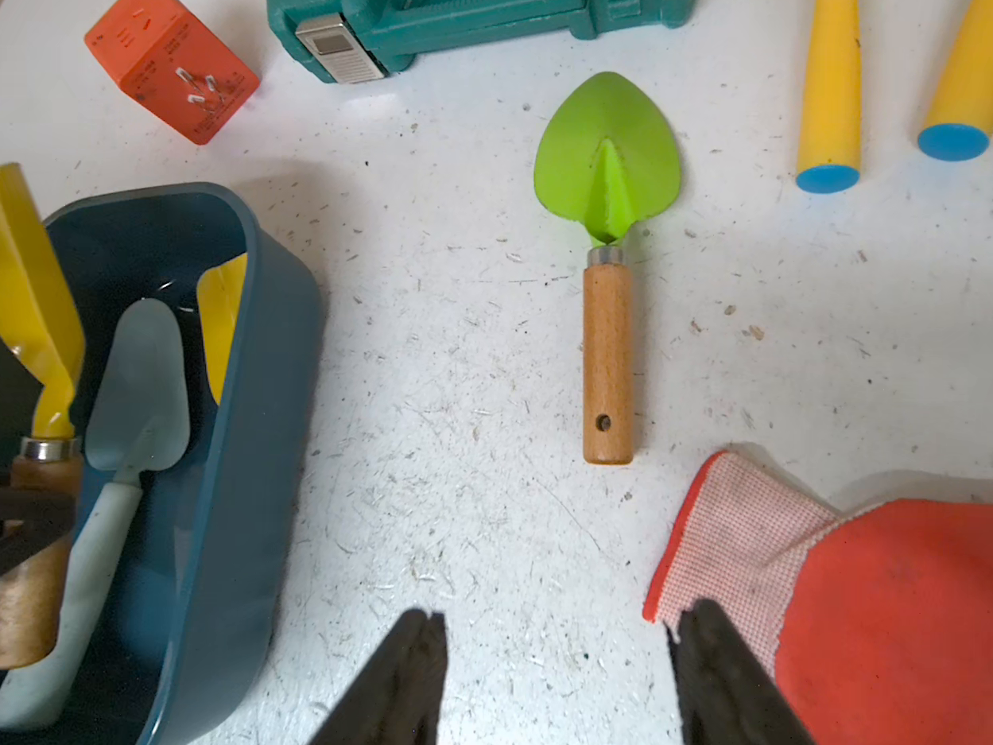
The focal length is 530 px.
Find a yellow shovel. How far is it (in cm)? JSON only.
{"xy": [13, 264], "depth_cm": 20.2}
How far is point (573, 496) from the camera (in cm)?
23.6
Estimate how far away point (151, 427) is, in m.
0.292
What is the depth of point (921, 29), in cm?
25.4
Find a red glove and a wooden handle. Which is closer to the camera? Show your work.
Red glove: at (973, 715), depth ≈ 17.0 cm
Wooden handle: at (607, 277), depth ≈ 22.9 cm
Compare the depths: 17.0 < 22.9
Answer: red glove
